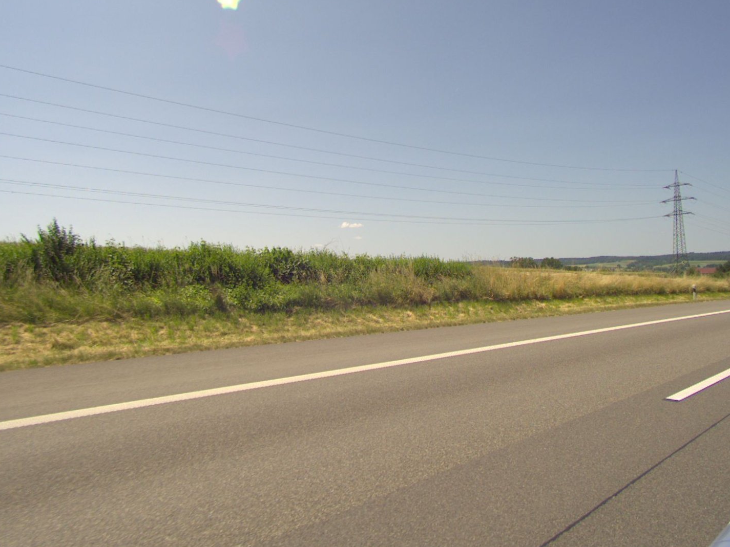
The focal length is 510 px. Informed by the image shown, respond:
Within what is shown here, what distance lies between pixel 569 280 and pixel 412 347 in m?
21.9

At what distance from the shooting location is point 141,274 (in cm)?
1439

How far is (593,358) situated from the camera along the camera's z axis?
9.40 m

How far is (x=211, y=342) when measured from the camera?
1121 cm

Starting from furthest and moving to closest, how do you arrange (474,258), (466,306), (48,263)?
1. (474,258)
2. (466,306)
3. (48,263)

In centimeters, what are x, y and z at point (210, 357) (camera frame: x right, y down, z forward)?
(-285, 149, 926)

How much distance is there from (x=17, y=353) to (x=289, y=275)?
9447 mm

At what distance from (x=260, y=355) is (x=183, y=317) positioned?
185 inches

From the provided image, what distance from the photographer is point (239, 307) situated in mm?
14621

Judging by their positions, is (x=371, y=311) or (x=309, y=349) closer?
(x=309, y=349)

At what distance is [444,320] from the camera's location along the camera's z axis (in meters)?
16.9

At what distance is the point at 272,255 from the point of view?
18.6 meters

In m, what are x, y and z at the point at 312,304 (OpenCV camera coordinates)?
(-1.74, 0.96, 16.65)

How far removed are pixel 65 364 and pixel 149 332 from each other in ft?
11.3

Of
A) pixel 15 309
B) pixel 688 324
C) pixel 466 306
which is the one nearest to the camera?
pixel 15 309

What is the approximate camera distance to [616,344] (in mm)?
11478

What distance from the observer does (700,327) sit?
1547 centimetres

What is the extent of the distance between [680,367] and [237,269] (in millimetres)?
12106

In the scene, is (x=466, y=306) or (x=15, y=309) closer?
(x=15, y=309)

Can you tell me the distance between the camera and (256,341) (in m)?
11.3

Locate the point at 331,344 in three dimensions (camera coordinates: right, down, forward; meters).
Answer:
(-0.74, 1.50, 11.14)

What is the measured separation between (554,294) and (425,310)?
36.7 feet
